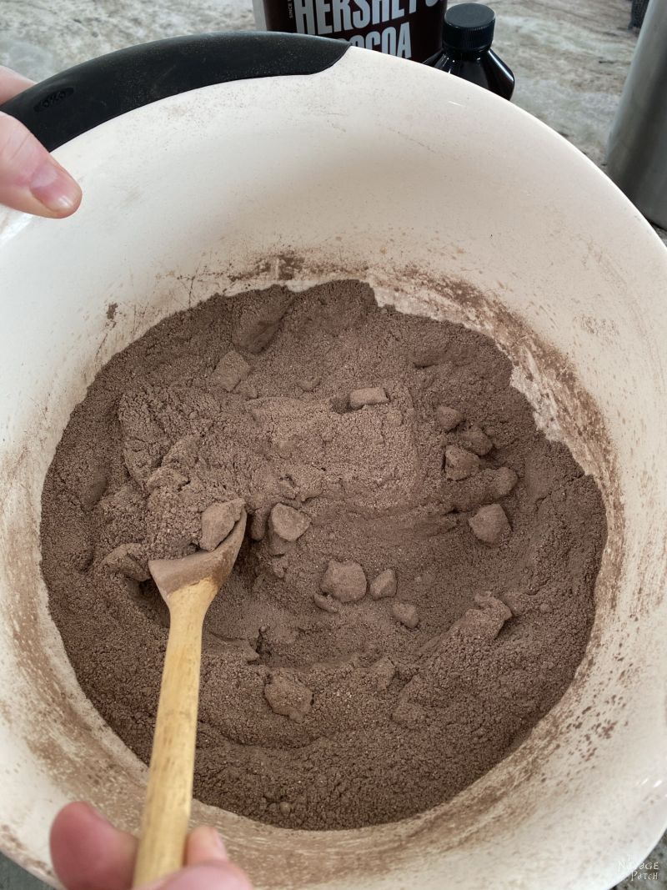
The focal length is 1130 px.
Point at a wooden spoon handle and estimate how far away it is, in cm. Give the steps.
Position in the image: (173, 740)
Edges: (157, 878), (194, 585)
Apparent size = sqrt((194 - 157)^2 + (878 - 585)^2) = 295 px
Real size: about 9.5 cm
Distance from the camera = focal length * real size / apparent size = 1130 * 9.5 / 295 = 36.4 cm
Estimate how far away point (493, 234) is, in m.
0.504
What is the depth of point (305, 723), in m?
0.426
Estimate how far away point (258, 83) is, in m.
0.479
